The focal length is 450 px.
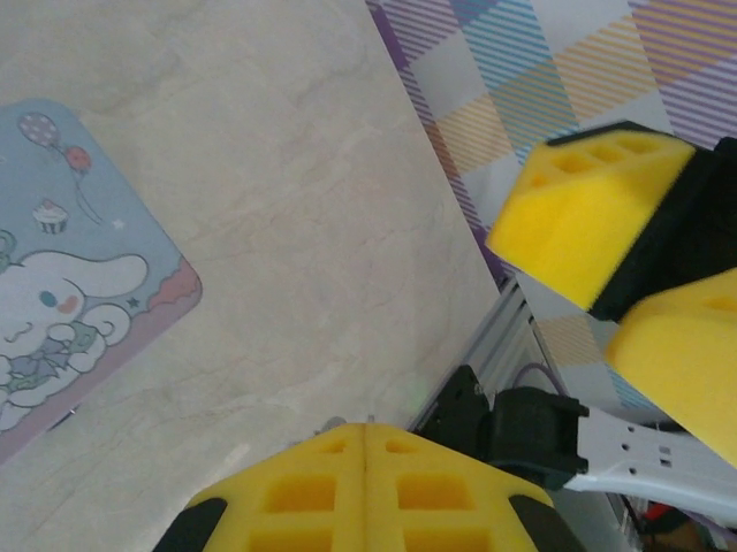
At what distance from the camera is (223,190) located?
370 mm

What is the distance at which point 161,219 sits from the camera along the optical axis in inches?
12.91

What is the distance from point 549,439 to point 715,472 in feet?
0.410

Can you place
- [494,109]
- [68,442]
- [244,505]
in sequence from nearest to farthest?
[244,505] < [68,442] < [494,109]

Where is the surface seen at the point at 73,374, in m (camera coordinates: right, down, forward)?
(-0.133, 0.045, 0.206)

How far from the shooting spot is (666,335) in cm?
7.8

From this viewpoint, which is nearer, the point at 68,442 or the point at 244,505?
the point at 244,505

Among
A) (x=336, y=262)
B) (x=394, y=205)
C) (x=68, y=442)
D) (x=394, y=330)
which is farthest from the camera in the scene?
(x=394, y=205)

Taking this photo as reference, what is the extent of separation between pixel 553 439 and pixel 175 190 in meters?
0.363

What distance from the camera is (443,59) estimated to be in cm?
61.9

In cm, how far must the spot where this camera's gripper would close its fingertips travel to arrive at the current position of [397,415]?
37.9

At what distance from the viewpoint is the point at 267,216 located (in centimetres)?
39.6

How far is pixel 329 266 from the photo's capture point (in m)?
0.435

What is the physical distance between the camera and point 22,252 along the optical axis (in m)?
0.202

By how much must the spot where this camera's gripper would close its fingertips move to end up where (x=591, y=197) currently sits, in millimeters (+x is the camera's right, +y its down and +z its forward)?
(59, -56, 25)

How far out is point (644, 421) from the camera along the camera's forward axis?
66.9 centimetres

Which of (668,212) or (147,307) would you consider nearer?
(668,212)

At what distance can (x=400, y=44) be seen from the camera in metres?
0.643

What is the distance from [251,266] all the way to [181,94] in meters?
0.149

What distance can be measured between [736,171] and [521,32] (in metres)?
0.511

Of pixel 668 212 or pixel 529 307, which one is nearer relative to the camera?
pixel 668 212

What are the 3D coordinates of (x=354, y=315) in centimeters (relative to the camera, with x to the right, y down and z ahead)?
(-0.8, 3.7, 44.4)

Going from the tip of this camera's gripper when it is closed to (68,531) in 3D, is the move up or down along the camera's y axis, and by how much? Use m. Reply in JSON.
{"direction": "down", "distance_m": 0.108}

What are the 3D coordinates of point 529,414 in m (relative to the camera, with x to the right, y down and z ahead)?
(0.146, 0.119, 0.392)

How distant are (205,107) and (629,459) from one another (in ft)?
1.477

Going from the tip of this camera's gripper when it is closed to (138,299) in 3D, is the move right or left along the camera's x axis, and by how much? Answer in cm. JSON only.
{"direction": "left", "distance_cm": 11.7}

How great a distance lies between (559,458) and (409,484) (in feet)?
1.152
